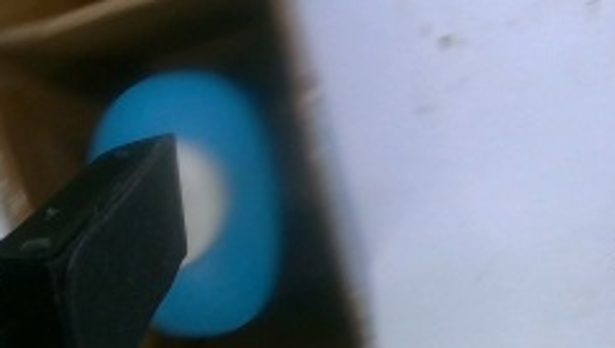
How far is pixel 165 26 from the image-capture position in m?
0.22

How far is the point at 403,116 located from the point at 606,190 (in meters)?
0.13

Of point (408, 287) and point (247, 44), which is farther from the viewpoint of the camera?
point (408, 287)

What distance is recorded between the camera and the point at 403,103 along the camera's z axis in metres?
0.32

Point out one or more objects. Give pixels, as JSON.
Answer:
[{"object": "blue bottle", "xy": [211, 205]}]

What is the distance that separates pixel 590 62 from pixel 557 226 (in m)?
0.10

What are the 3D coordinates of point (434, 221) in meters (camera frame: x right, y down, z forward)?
(0.076, 0.028, 0.331)

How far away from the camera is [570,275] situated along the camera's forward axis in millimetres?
332

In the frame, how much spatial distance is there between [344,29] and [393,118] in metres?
0.06

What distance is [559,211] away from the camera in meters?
0.33

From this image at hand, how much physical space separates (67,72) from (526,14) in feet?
0.80

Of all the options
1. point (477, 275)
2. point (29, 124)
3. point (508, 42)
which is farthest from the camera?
point (477, 275)

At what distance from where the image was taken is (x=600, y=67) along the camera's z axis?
0.31 m

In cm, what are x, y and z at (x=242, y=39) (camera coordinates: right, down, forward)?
(-3.7, -7.7, 31.5)

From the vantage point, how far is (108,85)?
0.850ft

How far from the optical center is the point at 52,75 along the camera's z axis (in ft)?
0.69

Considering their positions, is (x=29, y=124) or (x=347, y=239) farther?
(x=347, y=239)

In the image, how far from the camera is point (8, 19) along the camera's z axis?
196mm
